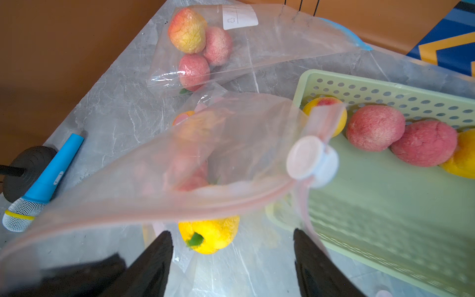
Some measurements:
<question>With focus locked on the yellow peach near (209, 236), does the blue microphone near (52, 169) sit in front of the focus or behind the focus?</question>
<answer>behind the focus</answer>
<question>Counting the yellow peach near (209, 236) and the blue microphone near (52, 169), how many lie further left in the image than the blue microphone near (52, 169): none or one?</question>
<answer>none</answer>
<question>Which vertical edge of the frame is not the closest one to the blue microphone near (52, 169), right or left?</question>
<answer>right</answer>
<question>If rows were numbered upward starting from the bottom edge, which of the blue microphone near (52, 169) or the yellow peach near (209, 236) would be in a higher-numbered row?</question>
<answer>the blue microphone</answer>
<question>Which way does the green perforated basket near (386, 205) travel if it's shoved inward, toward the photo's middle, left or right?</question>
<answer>left</answer>
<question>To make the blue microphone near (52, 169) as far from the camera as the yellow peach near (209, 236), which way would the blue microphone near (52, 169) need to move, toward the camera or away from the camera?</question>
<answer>toward the camera</answer>
